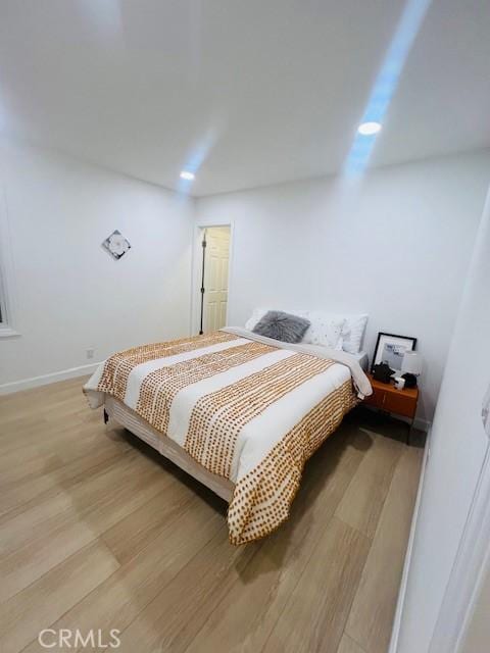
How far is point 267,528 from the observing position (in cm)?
118

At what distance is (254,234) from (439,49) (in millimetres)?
2455

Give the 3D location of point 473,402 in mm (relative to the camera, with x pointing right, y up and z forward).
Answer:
(634, -211, 730)

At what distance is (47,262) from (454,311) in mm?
4044

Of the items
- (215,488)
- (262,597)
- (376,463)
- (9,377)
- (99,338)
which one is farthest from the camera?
(99,338)

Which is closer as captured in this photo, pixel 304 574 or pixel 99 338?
pixel 304 574

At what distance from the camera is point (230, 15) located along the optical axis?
1.18 m

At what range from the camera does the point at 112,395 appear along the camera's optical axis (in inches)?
80.0

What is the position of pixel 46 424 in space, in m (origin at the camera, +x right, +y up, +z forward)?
(-1.70, -0.85, 2.26)

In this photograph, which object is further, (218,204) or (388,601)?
(218,204)

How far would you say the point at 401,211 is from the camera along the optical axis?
2525 millimetres

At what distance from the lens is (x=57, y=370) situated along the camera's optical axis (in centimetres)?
308

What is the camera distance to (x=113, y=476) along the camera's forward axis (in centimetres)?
176

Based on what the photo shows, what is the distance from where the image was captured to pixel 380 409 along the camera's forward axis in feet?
8.29

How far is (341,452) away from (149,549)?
1511 millimetres

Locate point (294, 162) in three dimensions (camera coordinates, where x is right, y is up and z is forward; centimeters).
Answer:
(50, 166, 266)

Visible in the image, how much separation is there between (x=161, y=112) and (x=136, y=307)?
242 cm

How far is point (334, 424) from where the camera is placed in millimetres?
1893

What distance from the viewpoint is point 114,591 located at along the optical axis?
1.15m

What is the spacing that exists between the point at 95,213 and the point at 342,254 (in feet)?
9.47

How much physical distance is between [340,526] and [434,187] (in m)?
2.79

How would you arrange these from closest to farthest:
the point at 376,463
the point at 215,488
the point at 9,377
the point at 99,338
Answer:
the point at 215,488 → the point at 376,463 → the point at 9,377 → the point at 99,338

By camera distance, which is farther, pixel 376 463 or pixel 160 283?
pixel 160 283
